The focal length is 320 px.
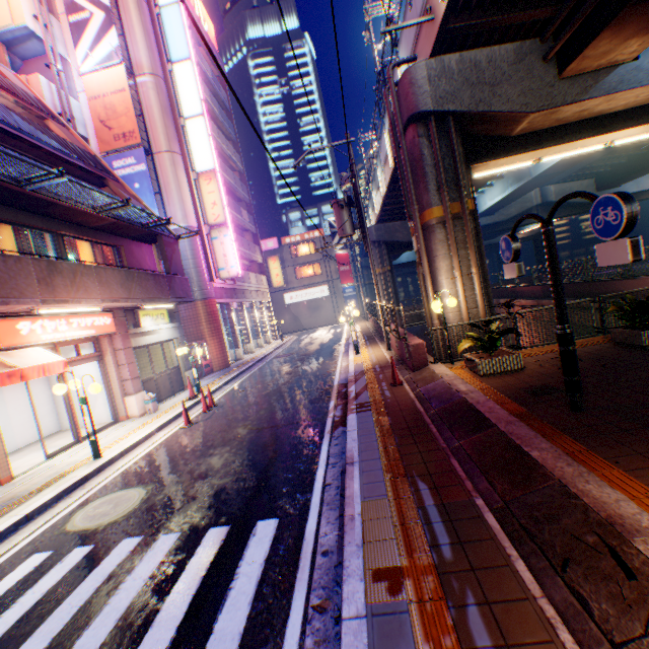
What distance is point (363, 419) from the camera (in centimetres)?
746

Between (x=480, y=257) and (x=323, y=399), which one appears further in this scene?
(x=480, y=257)

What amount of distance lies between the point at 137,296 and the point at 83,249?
9.86 feet

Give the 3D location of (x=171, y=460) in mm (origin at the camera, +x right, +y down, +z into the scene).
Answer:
(-3709, 3315, 7887)

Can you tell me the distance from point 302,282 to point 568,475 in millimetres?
41926

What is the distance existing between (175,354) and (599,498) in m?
16.1

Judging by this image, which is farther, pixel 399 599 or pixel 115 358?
pixel 115 358

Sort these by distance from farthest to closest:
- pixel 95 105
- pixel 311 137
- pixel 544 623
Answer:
1. pixel 311 137
2. pixel 95 105
3. pixel 544 623

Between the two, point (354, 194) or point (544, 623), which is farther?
point (354, 194)

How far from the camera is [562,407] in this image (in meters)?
5.66

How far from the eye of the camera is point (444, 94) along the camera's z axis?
9.69m

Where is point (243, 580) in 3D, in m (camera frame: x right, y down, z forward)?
(-0.95, 3.01, 3.81)

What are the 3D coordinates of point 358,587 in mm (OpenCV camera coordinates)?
(332, 2571, 3170)

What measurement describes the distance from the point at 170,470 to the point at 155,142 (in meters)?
19.6

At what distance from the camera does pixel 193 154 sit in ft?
68.6

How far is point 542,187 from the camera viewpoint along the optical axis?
31578mm

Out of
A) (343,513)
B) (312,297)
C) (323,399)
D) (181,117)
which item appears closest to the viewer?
(343,513)

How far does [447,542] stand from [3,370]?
9653 mm

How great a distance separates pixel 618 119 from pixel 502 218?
21352 millimetres

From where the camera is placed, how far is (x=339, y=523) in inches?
174

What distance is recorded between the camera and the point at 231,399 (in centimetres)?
1301

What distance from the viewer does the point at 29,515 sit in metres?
6.25

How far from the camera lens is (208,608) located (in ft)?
11.6
